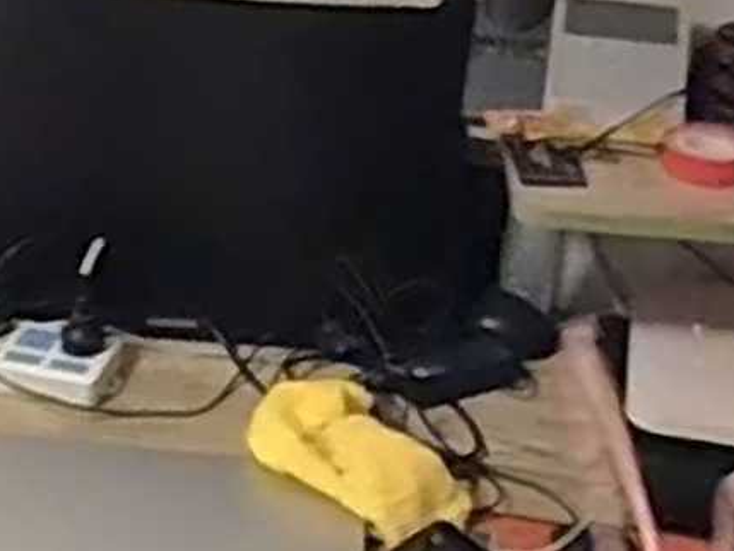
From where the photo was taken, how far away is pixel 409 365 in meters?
1.156

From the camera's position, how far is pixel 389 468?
3.212 ft

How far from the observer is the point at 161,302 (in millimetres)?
1146

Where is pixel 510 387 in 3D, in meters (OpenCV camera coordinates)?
(0.121, 0.094, 1.160)

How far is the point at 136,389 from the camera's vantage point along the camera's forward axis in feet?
3.722

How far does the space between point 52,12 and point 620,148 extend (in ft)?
1.547

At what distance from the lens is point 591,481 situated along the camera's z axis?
3.388 feet

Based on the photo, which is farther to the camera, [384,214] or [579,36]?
[384,214]

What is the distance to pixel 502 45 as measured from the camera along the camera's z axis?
109.8cm

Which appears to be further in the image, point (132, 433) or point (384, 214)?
point (384, 214)

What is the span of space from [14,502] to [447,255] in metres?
0.445

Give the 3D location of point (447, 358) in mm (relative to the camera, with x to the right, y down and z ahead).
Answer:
(68, 71, 1165)

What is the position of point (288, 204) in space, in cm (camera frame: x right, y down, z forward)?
(-6.8, -6.1, 114.7)

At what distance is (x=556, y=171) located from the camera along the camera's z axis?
1.016 metres

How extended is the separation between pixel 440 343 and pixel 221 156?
25.1 centimetres

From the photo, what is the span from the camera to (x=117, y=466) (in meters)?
1.021

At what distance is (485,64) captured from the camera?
43.22 inches

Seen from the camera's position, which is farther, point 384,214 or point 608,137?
point 384,214

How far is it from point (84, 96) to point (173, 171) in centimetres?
9.8

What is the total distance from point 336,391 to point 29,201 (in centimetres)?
31.2

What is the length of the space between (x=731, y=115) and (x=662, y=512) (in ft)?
1.053
